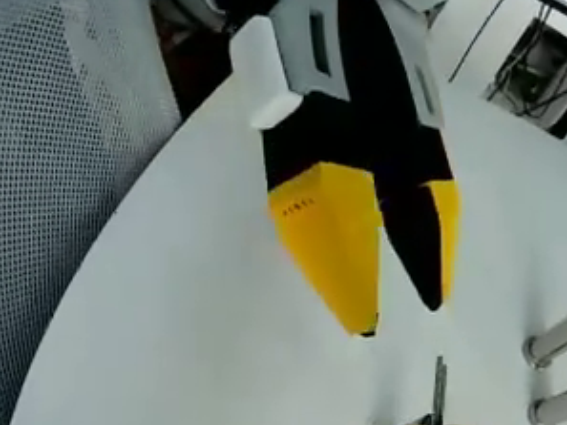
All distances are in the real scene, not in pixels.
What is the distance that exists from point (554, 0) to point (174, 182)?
1.534 feet

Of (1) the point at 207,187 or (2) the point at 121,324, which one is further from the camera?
(1) the point at 207,187

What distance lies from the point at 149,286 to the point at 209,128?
0.464 feet

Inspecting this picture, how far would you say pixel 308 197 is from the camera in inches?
4.24

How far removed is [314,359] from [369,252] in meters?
0.13

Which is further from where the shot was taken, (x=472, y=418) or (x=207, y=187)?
(x=207, y=187)

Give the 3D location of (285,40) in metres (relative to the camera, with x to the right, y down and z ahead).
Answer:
(-0.002, -0.049, 0.110)

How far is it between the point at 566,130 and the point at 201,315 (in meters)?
0.77

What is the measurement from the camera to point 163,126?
0.31 metres

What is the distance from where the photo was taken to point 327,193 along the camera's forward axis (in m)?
0.10

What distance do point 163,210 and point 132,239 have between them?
0.095 feet

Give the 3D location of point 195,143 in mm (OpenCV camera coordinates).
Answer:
(-70, -52, 305)

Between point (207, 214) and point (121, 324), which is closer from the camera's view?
point (121, 324)

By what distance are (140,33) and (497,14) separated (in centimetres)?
181.6

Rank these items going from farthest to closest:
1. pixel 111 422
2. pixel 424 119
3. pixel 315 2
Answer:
1. pixel 111 422
2. pixel 424 119
3. pixel 315 2

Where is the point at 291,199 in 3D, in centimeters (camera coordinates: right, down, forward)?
(0.2, -0.4, 11.1)

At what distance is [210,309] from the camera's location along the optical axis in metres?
0.22

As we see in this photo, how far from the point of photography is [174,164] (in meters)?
0.29

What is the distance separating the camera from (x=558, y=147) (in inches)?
16.45

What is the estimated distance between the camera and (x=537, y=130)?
431 millimetres

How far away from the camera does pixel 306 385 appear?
203mm

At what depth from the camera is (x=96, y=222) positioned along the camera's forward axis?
27.0 cm

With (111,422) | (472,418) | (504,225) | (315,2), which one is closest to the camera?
(315,2)
